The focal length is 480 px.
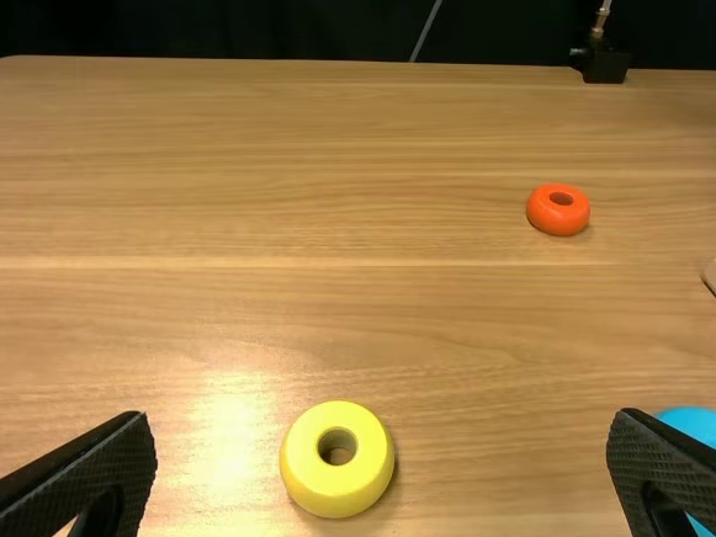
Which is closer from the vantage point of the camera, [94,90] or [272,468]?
[272,468]

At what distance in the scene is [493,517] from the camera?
19.6cm

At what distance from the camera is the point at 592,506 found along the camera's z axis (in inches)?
7.81

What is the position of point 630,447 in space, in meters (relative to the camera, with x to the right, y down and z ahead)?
(0.043, 0.028, 0.073)

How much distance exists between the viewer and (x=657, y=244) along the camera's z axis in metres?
0.328

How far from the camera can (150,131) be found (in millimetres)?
437

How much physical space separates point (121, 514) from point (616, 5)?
0.800 meters

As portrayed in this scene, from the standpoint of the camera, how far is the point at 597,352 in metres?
0.259

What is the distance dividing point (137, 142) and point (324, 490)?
1.168 ft

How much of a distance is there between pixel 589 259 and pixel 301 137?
0.260 meters

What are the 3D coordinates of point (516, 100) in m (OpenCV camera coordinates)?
(0.167, -0.176, 0.499)

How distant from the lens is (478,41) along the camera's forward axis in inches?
26.64

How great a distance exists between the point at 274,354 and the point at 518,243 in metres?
0.181

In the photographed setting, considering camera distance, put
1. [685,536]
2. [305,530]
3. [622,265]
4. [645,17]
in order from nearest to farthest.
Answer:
[685,536] → [305,530] → [622,265] → [645,17]

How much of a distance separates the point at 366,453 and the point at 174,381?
109 millimetres

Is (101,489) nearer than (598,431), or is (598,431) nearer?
(101,489)

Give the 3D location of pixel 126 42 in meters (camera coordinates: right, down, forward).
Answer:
(-0.323, -0.316, 0.682)

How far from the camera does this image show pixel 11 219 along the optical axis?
341 mm

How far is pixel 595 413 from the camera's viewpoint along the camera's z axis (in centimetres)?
23.1

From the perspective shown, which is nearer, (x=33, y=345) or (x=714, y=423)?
(x=714, y=423)

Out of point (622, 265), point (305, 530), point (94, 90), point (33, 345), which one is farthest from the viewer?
point (94, 90)

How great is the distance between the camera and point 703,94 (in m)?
0.522

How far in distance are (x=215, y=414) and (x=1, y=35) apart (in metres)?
0.719
